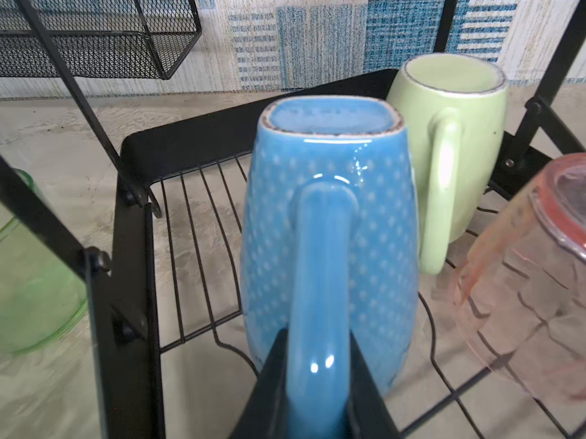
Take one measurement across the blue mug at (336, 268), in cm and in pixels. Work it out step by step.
True size ≈ 6.2 cm
Opposite edges: (241, 268), (418, 268)
Apparent size = 418 - 241 = 177 px
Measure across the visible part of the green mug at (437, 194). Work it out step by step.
True size ≈ 12.7 cm
Opposite edges: (430, 273), (450, 53)
Apparent size = √((450 - 430)² + (273 - 53)²) = 221 px
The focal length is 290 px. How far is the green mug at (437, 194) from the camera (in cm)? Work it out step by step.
Depth = focal length × true size / apparent size = 290 × 12.7 / 221 = 16.7 cm
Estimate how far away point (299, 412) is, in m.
0.061
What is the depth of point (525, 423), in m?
0.144
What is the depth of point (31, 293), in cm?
16.5
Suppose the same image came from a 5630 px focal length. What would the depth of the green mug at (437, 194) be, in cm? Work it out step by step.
Depth = focal length × true size / apparent size = 5630 × 12.7 / 221 = 323.5 cm
